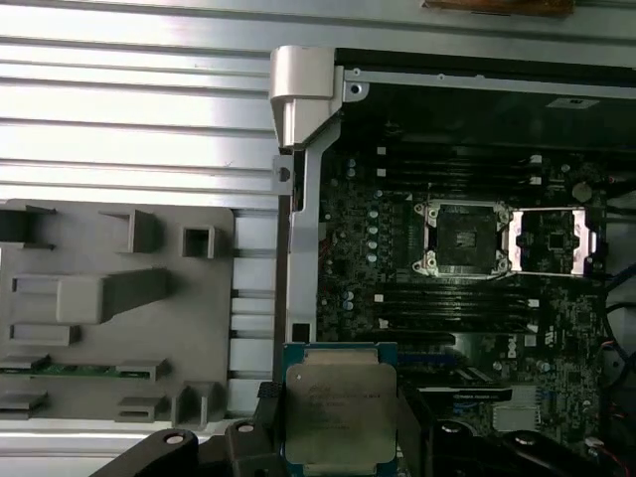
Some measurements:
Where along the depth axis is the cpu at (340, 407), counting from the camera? 14.9 centimeters.
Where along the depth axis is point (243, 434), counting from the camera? 10.6 centimeters.
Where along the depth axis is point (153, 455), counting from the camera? 9.4 centimeters.
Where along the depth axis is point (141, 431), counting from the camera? 38.3 centimeters.
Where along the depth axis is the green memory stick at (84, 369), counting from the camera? 36.4 centimeters.
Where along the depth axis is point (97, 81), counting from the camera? 38.7 centimeters.
